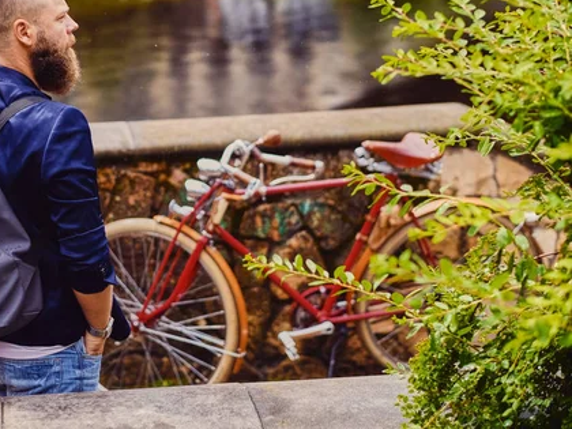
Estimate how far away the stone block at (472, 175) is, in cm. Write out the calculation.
Opposite edges: (439, 184), (498, 184)
Physical size ≈ 29.2 cm
Size in pixels = 498 − 439 = 59 px
Focal length ≈ 1050 px
Depth = focal length × physical size ÷ size in pixels = 1050 × 29.2 ÷ 59 = 519.7 cm
